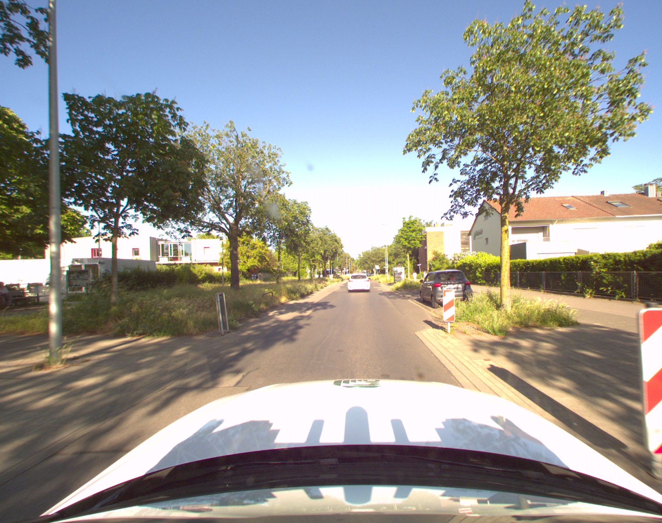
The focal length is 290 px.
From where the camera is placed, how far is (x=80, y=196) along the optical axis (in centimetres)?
822

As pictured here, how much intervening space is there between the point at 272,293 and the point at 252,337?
9.41 m

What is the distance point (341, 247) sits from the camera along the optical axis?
5920 centimetres

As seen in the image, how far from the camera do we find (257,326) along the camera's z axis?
884cm

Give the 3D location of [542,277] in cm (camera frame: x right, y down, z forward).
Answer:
(1164, 88, 1483)

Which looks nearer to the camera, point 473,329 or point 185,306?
point 473,329

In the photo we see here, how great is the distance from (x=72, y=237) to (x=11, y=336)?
9.11m

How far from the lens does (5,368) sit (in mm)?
5023

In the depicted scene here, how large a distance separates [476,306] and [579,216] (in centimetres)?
2584

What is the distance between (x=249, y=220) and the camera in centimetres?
2092

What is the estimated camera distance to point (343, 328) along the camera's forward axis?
768 centimetres

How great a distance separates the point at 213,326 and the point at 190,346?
80.7 inches

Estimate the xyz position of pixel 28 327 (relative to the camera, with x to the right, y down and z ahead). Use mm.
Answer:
(-7941, 1735, 8137)

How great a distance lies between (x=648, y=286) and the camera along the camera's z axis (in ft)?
30.1

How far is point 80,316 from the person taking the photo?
8636mm

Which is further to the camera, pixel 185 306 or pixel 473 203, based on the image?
pixel 473 203

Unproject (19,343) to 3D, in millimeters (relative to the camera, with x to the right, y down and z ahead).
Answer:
(-6763, 1787, 6734)

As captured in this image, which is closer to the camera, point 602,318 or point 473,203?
point 602,318

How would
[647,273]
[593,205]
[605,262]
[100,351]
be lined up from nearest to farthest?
[100,351], [647,273], [605,262], [593,205]

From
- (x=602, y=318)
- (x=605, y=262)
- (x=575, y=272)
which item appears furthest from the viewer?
(x=575, y=272)

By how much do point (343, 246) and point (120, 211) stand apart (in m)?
53.2

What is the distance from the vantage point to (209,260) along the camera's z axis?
50471 millimetres

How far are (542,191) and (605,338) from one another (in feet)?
19.4
